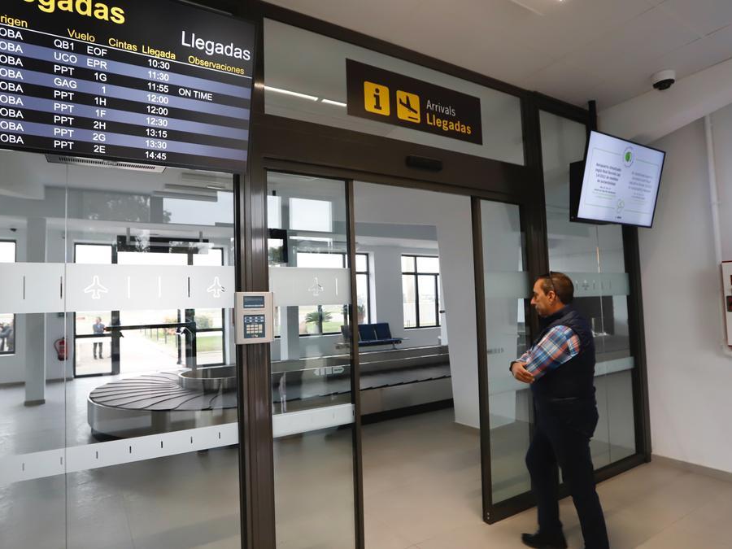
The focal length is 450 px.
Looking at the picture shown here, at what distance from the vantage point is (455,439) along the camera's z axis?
5.42 m

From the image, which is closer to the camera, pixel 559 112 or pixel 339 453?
pixel 339 453

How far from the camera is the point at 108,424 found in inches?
81.2

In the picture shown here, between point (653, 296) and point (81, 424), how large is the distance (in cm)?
507

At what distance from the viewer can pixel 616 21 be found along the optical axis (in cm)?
315

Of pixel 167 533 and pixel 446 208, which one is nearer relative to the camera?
pixel 167 533

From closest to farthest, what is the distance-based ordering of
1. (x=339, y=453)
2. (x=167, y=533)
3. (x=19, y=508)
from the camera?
(x=19, y=508)
(x=167, y=533)
(x=339, y=453)

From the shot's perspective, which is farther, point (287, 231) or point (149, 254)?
point (287, 231)

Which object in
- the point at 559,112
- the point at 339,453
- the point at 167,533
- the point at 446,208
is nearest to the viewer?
the point at 167,533

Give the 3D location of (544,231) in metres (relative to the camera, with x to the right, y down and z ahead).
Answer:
(1.50, -0.37, 3.91)

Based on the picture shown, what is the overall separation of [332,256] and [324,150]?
65cm

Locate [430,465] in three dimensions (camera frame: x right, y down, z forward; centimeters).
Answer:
(63, 193, 456)

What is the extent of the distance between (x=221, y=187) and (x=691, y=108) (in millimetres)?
4077

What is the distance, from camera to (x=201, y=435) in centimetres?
220

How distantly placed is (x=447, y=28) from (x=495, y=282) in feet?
6.14

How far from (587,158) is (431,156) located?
4.56 feet

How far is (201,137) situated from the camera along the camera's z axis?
6.70 ft

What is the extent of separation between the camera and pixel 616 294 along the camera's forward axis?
4.62 metres

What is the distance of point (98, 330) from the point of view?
6.51 ft

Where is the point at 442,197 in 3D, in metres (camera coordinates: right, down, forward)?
(0.98, -1.00, 5.89)

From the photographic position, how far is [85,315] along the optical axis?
1939mm

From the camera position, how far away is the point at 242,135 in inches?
84.5

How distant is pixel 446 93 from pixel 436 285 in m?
11.9
